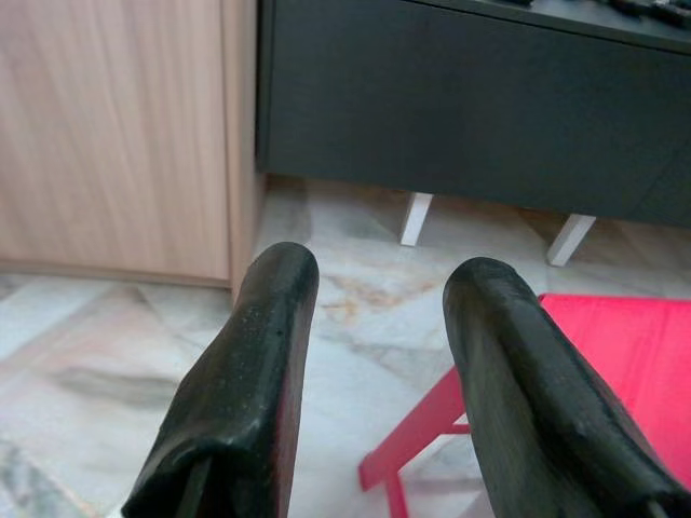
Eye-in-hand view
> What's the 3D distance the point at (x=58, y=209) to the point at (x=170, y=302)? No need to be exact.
Approximately 256 mm.
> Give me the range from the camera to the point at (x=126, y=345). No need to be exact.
770 mm from the camera.
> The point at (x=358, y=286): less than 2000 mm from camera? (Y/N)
Y
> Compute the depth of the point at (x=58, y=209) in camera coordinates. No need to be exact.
684 mm.
